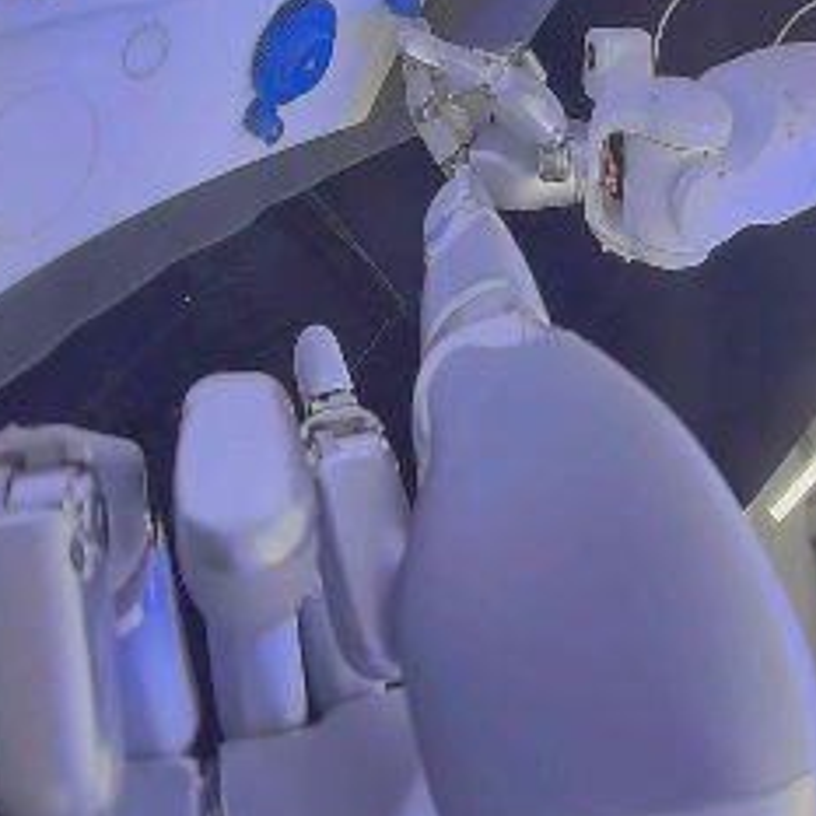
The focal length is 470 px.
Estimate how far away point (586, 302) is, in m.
1.056
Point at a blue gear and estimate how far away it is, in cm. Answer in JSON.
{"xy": [295, 50], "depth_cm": 22.8}
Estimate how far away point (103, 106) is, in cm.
15.6
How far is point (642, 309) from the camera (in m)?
1.054
